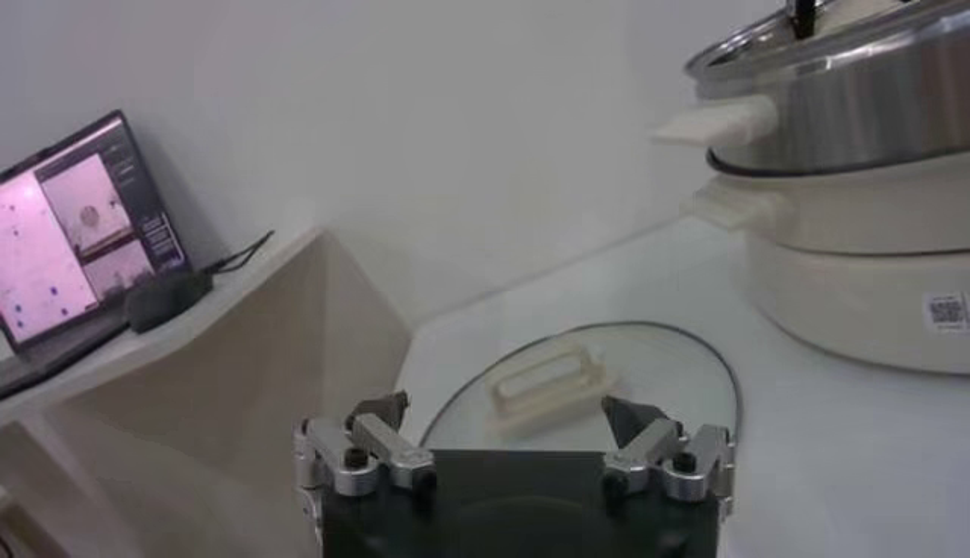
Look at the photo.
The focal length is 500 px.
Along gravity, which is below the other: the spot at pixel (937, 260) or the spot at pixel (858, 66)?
The spot at pixel (937, 260)
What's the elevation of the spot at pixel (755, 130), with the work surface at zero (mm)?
183 millimeters
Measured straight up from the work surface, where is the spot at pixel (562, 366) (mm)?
45 millimeters
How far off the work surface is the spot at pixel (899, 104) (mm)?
181 millimeters
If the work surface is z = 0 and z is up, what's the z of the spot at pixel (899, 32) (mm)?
213 millimeters
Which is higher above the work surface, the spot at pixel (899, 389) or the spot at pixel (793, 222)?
The spot at pixel (793, 222)
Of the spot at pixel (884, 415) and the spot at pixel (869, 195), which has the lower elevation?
The spot at pixel (884, 415)
